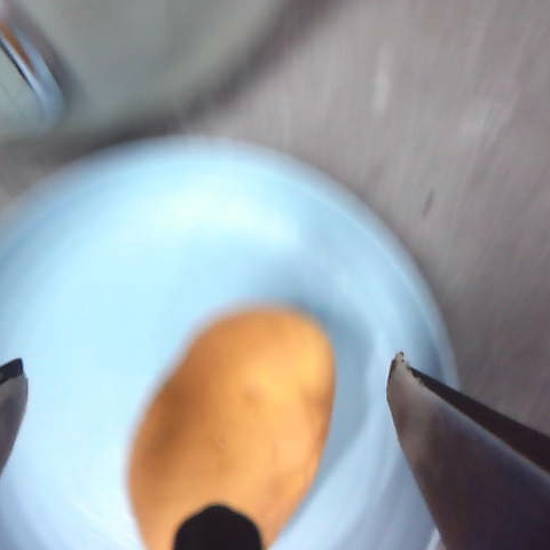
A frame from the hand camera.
Query: Can you confirm the plate at pixel (152, 237) lies to the right of the end effector? (yes/no)
Result: No
Query: Depth estimate for the plate at pixel (152, 237), please. In cm, please. Roughly is fine. Leave out the unit.
Result: 23
Query: Gripper pointing at the potato at pixel (232, 434) with under 1.4 centimetres of offset from its axis? (yes/no)
Result: No
